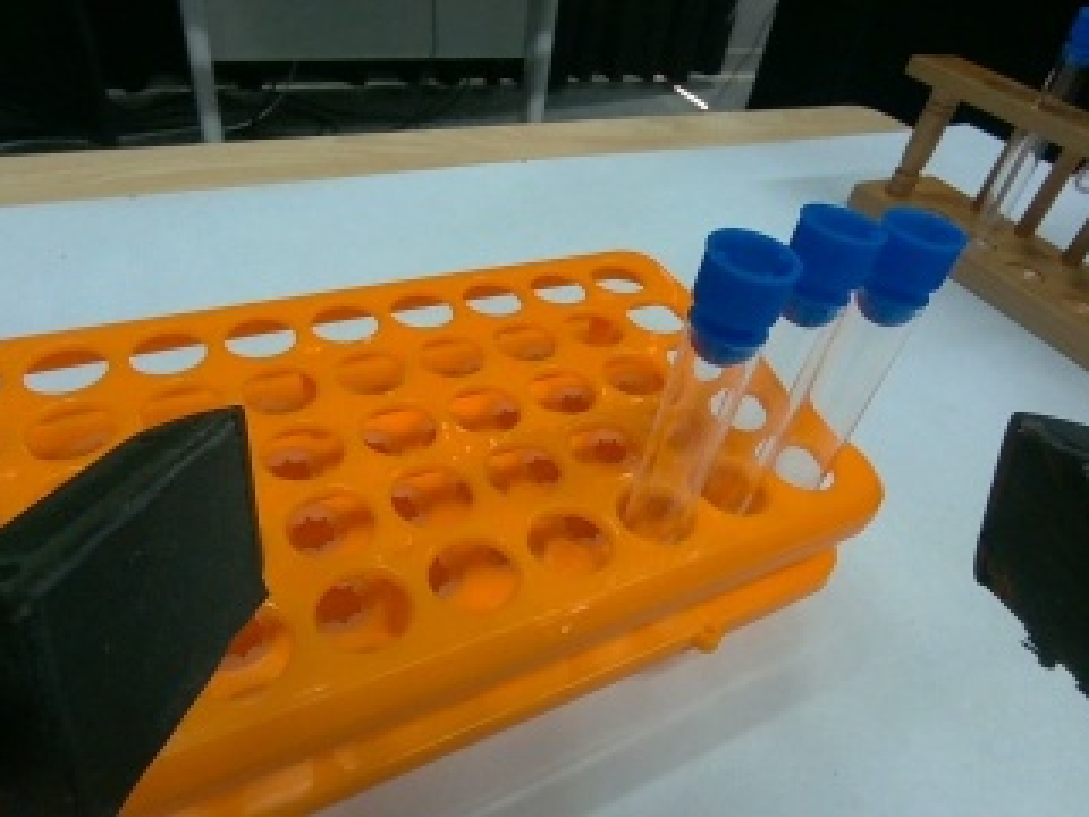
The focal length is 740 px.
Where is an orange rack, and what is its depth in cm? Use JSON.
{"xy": [450, 396], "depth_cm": 18.8}
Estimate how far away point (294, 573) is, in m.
0.144
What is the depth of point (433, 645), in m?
0.136
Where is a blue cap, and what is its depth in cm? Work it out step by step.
Location: (750, 263)
Opposite edges: (721, 361), (758, 237)
Span in pixels = √((758 - 721)² + (361 - 237)²) = 129 px
Actual span ≈ 2.2 cm
Distance from the camera = focal length · actual span / span in pixels = 740 · 2.2 / 129 = 12.6 cm
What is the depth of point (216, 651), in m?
0.077
